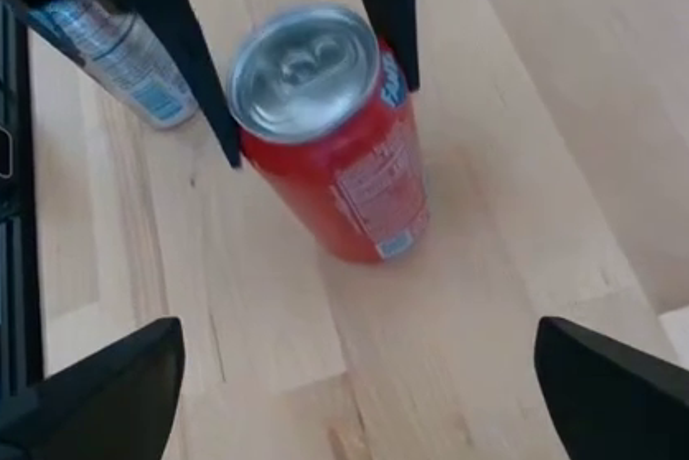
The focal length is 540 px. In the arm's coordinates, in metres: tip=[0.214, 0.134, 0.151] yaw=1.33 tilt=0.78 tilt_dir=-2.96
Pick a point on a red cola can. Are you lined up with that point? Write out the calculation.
Red cola can: pixel (317, 84)
Going straight down, the gripper lands at: (462, 400)
Gap right in the image ≈ -0.024 m
Gap up in the image ≈ 0.093 m
Image right, in the arm's axes = (cos(yaw), sin(yaw)) = (cos(1.33), sin(1.33)) = (0.238, 0.971)
Image up, in the arm's axes = (-sin(yaw), cos(yaw)) = (-0.971, 0.238)
Move = gap right × image right + gap up × image up = -0.024 × (0.238, 0.971) + 0.093 × (-0.971, 0.238) = (-0.096, -0.001) m
Target = tip + move = (0.214, 0.134) + (-0.096, -0.001) = (0.118, 0.133) m
Distance to move = √((-0.096)² + (-0.001)²) = 0.096 m
Lined up (within 0.02 m)? 0.096 ≥ 0.02, so no
